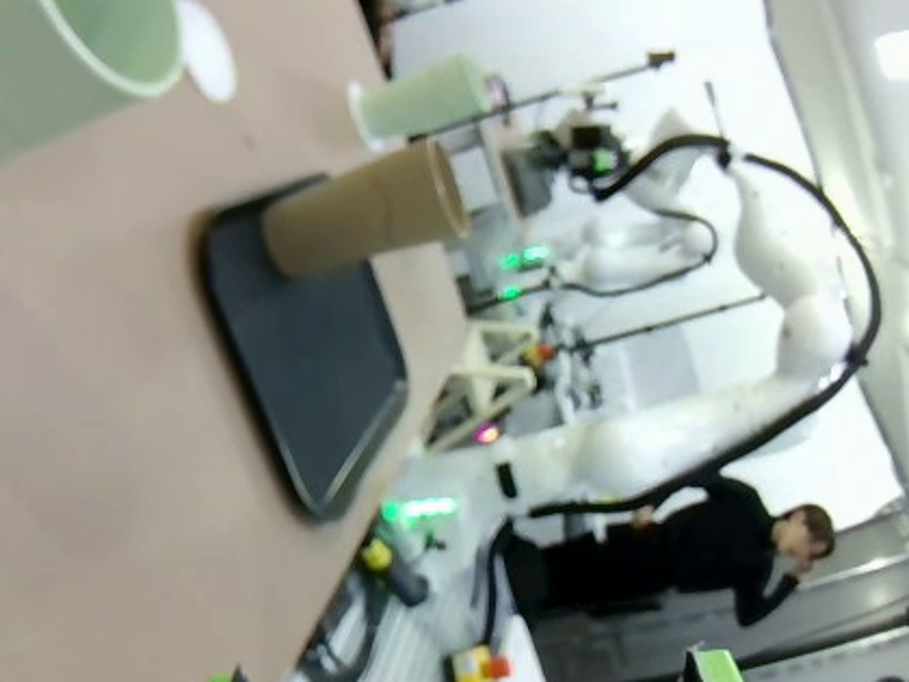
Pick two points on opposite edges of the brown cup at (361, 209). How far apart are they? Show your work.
True size ≈ 6.8 cm
Endpoints: (352, 171), (373, 253)
Apparent size = √((373 − 352)² + (253 − 171)²) = 85 px
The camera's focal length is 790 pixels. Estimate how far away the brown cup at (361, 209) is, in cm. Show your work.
Distance from the camera = focal length × true size / apparent size = 790 × 6.8 / 85 = 63.2 cm
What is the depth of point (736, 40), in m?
3.225
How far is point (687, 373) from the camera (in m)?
2.730
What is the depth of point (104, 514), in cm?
39.7
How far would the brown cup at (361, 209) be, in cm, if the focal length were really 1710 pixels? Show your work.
Distance from the camera = focal length × true size / apparent size = 1710 × 6.8 / 85 = 136.8 cm
